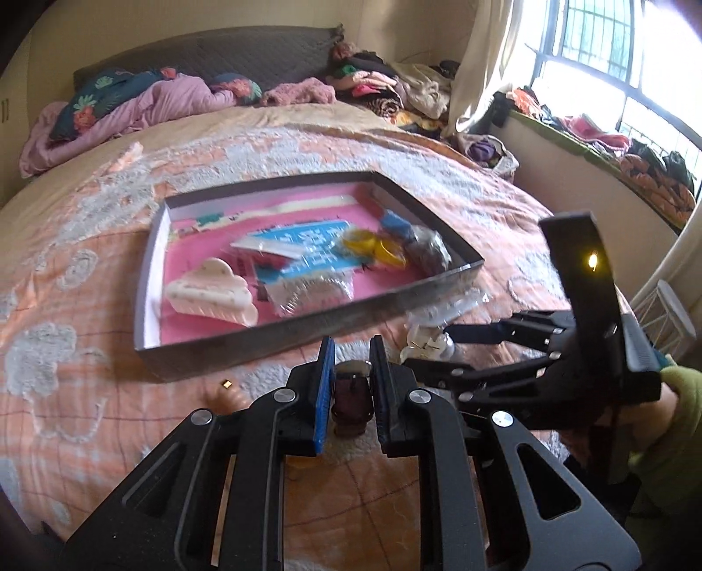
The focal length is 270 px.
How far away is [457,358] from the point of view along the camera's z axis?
0.663ft

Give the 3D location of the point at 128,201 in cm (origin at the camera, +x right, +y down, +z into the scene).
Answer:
(-36.9, -13.0, 32.3)

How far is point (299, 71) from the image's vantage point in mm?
1499

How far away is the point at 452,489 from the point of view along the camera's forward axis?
0.043 metres

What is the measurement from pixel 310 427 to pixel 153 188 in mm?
481

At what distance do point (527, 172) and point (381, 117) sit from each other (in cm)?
101.8

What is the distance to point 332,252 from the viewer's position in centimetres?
27.4

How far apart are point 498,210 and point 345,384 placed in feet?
1.485

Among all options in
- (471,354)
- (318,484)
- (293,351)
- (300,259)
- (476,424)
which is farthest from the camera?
(300,259)

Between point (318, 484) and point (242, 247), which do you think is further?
point (242, 247)

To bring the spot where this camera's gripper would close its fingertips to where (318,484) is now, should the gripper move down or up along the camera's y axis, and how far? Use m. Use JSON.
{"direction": "down", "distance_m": 0.087}

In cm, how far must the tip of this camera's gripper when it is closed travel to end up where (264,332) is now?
6.2

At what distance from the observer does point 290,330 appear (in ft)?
0.568

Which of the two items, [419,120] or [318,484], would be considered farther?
[419,120]

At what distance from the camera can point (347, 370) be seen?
107mm

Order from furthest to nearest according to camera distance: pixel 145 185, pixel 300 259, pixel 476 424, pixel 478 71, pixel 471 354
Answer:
1. pixel 478 71
2. pixel 145 185
3. pixel 300 259
4. pixel 471 354
5. pixel 476 424

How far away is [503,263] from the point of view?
0.300 metres

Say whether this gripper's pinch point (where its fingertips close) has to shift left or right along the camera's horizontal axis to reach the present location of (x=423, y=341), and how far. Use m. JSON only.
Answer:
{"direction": "right", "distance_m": 0.055}

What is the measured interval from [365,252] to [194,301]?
16.8 centimetres

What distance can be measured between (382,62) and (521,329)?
6.928ft

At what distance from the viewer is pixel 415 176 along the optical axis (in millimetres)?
490

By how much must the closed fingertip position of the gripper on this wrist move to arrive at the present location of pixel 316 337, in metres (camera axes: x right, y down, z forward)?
(-0.025, 0.008, 0.064)

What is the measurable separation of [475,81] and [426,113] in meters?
0.434

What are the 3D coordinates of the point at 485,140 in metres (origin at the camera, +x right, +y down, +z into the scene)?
(0.842, -0.868, 1.377)

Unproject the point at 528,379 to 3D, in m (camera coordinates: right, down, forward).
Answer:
(0.090, 0.050, 0.109)

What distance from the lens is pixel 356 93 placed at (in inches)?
54.86

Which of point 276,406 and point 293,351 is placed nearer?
point 276,406
